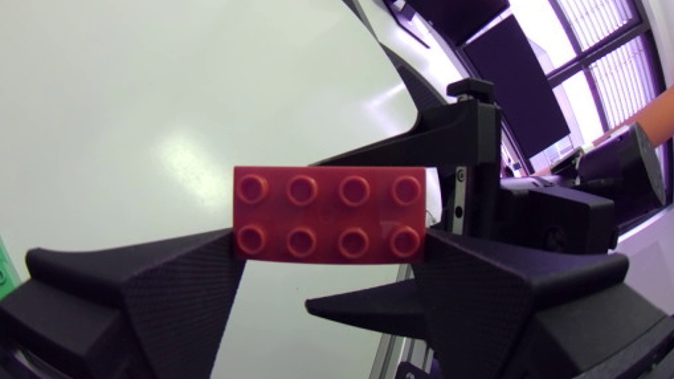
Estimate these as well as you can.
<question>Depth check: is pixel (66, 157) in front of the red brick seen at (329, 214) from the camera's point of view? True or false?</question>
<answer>false</answer>
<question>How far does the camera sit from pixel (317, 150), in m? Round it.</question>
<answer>0.42 m</answer>
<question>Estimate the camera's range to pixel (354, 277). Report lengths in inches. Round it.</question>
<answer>15 in</answer>
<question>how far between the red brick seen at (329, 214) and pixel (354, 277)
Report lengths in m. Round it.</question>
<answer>0.30 m</answer>
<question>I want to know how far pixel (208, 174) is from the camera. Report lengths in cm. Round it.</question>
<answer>28 cm</answer>
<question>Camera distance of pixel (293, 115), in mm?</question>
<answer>415 mm</answer>
